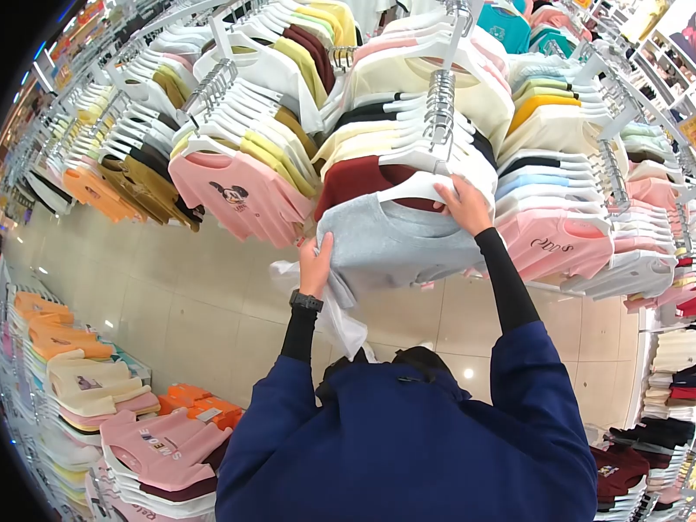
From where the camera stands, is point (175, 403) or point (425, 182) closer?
point (425, 182)

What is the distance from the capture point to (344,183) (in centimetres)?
58.7

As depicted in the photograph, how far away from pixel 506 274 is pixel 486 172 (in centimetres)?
33.0

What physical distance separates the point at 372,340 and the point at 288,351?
43.48 inches

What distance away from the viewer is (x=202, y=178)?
0.70m

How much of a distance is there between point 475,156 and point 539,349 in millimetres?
472

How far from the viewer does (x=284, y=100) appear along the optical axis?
2.124 feet

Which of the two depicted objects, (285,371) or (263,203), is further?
(263,203)

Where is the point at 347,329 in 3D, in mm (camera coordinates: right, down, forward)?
(-3, 157, 598)

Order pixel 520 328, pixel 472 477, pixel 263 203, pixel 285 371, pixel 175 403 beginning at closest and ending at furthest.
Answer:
1. pixel 472 477
2. pixel 520 328
3. pixel 285 371
4. pixel 263 203
5. pixel 175 403

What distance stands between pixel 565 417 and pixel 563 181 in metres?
0.58

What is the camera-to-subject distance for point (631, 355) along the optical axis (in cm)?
139.8

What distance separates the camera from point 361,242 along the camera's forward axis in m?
0.51

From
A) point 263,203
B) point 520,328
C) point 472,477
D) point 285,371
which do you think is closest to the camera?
point 472,477

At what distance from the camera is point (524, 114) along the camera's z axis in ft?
1.67

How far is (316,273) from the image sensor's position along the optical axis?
485mm

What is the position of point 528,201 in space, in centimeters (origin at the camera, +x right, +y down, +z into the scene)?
(45.1, -15.8, 55.2)

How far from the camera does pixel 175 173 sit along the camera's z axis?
686 millimetres

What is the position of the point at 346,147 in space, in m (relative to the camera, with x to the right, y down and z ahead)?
(-0.009, -0.266, 0.588)

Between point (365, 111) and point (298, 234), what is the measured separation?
54.7cm

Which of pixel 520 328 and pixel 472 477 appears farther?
pixel 520 328

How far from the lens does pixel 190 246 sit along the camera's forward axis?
1.63 m

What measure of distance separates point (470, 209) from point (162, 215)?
4.834ft
